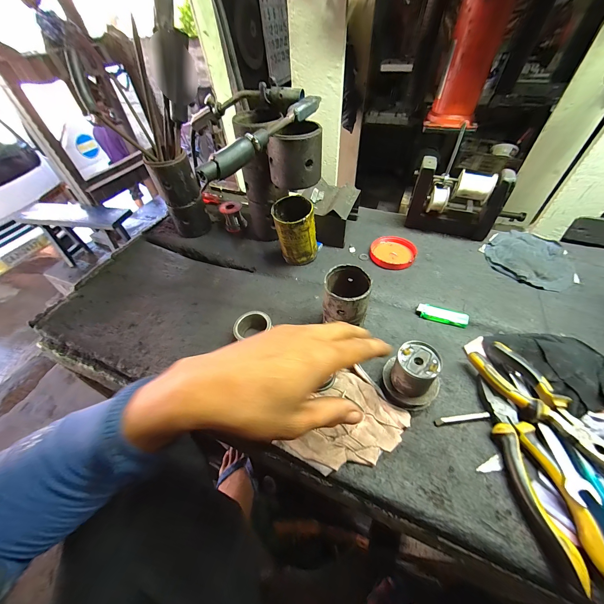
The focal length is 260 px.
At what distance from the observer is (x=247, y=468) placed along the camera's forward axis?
61.4 centimetres

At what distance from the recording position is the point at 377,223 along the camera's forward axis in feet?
2.049

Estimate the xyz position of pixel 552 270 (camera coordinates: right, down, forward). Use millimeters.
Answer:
(480, -61, 502)

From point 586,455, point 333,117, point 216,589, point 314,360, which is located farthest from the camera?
point 333,117

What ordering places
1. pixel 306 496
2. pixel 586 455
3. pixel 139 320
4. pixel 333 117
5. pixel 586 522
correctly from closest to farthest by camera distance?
pixel 586 522
pixel 586 455
pixel 139 320
pixel 333 117
pixel 306 496

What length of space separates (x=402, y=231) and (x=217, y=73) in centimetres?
50.9

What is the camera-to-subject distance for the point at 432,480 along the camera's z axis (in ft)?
0.984

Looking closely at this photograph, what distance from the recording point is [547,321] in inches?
17.12

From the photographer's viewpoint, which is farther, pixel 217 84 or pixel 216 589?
pixel 217 84

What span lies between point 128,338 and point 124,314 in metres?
0.062

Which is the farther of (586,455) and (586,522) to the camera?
(586,455)

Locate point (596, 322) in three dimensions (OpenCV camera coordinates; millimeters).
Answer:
(488, 33, 433)

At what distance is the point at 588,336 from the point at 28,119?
301.0cm

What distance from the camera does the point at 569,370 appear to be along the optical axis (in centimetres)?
34.2

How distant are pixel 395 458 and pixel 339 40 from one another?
790 millimetres

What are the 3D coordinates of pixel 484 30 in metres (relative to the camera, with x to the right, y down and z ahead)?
(0.380, -0.566, 0.544)

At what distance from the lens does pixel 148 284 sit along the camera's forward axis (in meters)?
0.542

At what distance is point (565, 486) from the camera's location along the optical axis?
0.269 m

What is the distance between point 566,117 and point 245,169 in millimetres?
937

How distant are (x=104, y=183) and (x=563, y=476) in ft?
9.687

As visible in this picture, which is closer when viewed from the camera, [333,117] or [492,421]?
[492,421]

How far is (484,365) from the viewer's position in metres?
0.353

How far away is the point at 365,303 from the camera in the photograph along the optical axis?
367mm
